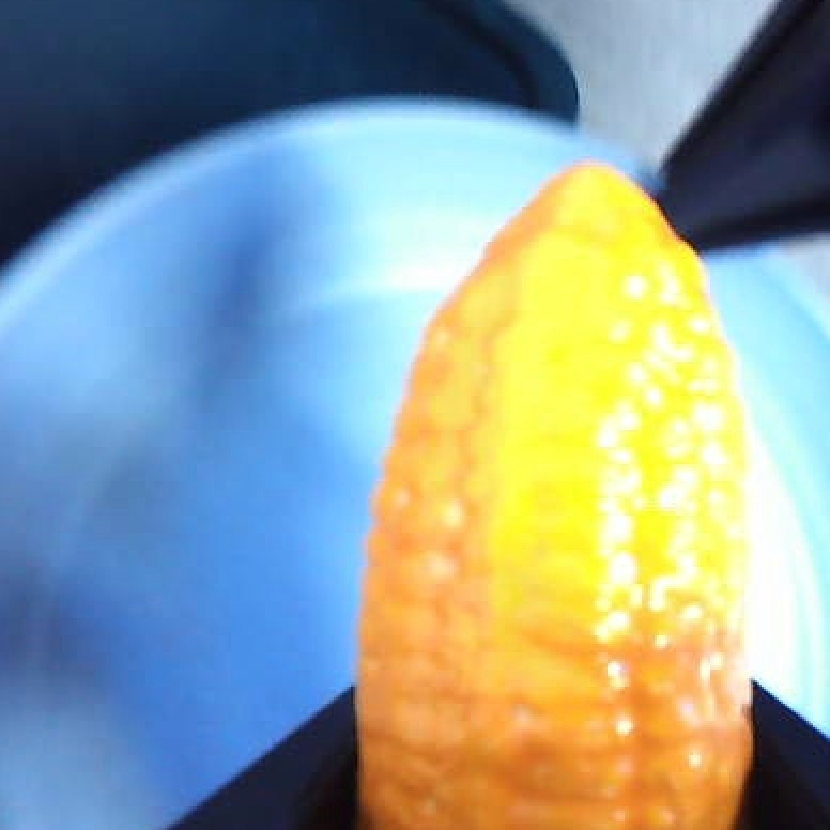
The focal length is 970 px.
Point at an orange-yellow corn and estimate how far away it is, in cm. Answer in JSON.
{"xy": [555, 732], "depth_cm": 8.1}
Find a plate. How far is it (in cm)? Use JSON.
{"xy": [114, 505], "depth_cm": 17.3}
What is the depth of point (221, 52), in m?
0.253
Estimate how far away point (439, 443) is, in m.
0.091
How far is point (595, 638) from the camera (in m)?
0.083
